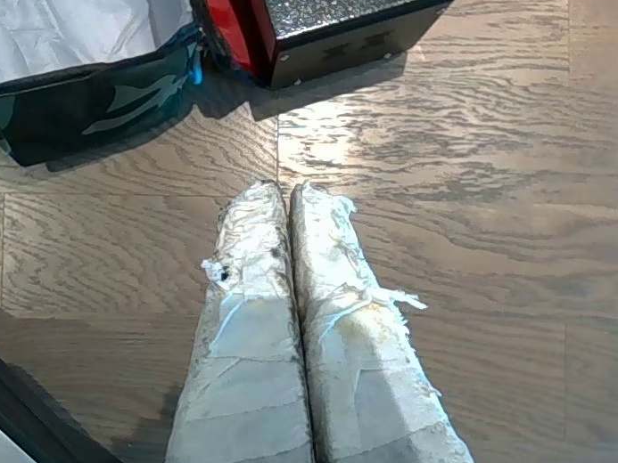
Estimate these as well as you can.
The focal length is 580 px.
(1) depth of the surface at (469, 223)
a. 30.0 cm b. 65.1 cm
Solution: b.
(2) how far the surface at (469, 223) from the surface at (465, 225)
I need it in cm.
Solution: 0.4 cm
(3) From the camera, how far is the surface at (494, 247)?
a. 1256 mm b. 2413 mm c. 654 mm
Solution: c.
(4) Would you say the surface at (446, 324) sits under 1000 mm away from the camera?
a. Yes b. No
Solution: a.
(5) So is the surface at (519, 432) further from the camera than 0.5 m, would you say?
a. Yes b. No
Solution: a.
